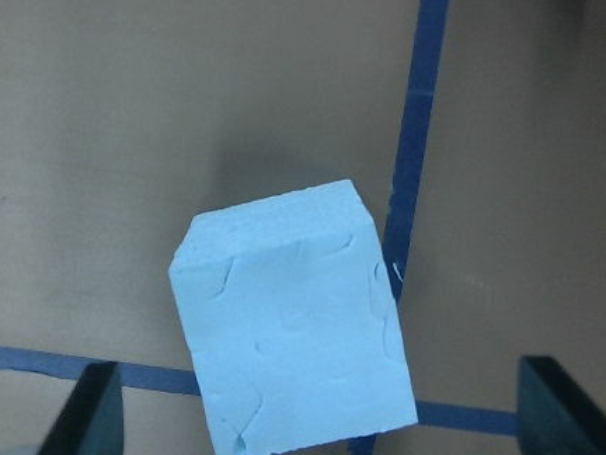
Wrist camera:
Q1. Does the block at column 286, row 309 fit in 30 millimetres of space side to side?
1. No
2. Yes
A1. 1

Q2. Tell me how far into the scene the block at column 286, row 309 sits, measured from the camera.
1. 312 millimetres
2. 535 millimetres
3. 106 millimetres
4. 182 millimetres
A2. 4

